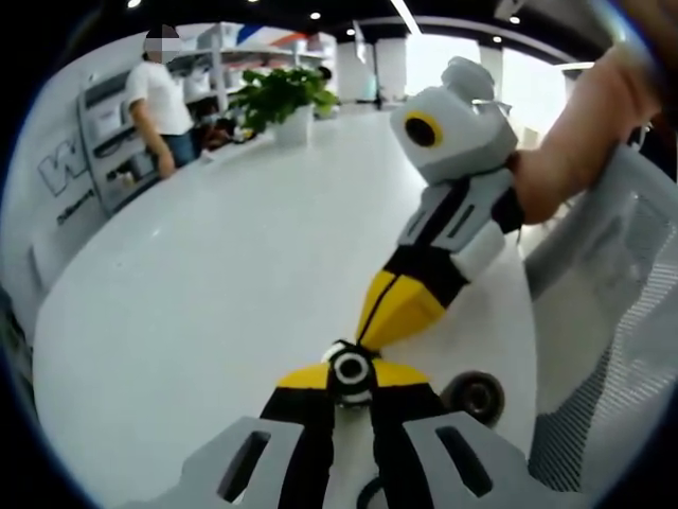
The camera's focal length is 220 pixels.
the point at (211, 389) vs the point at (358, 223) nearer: the point at (211, 389)
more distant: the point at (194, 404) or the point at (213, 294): the point at (213, 294)
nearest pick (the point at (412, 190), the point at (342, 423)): the point at (342, 423)
